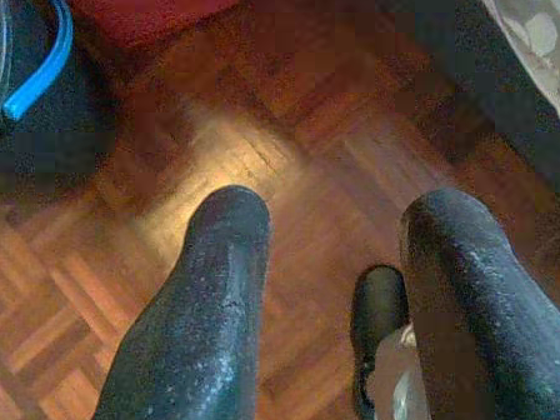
**Depth reading at the point at (35, 274) (centimeters)?**
69

**What's the camera's distance to the point at (308, 351) (centimeters)?**
65

**Length of the straight line joining the point at (35, 274) and the point at (258, 253) (centimeters)?**
69

**Camera-to-point at (390, 89) range (centimeters)?**
65

**Distance from camera to the point at (346, 141) minus distance to the point at (258, 253): what is it (centimeters)?**
57

**From where this photo was taken, how far away is the point at (263, 80) (centimeters)?**
66

